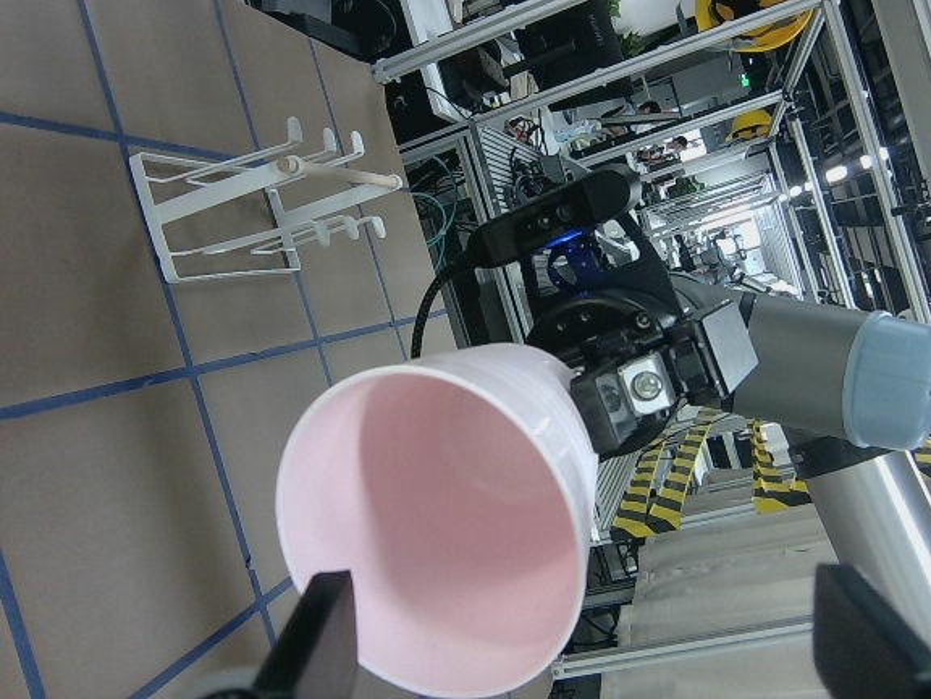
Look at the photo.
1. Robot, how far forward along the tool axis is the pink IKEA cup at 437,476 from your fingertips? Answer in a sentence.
The forward distance from the fingertips along the tool axis to the pink IKEA cup at 437,476 is 8.4 centimetres.
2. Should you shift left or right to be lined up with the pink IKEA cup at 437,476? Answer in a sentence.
The pink IKEA cup at 437,476 is positioned to the gripper's left.
